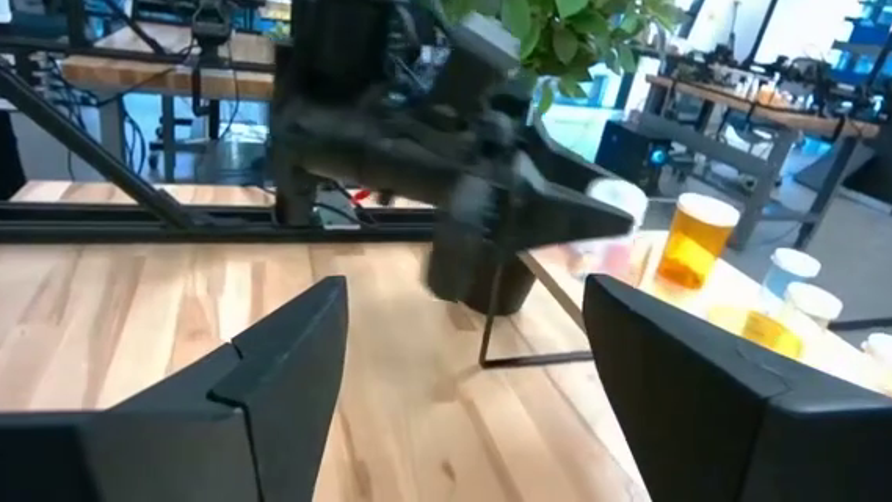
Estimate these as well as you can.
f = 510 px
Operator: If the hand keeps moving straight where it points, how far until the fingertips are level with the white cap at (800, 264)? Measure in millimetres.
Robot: That'd be 206 millimeters.
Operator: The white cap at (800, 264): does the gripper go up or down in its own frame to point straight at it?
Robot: It's down in the gripper's frame.
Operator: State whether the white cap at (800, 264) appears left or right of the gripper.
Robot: Confirmed: right.
